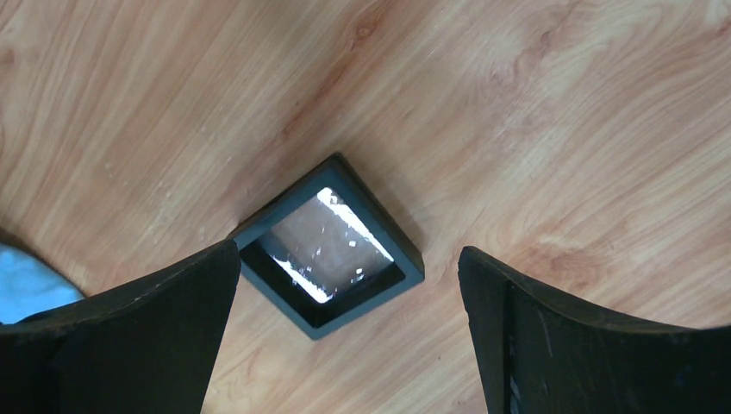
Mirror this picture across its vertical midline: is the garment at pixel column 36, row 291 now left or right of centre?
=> right
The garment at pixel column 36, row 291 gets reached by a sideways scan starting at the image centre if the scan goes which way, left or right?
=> left
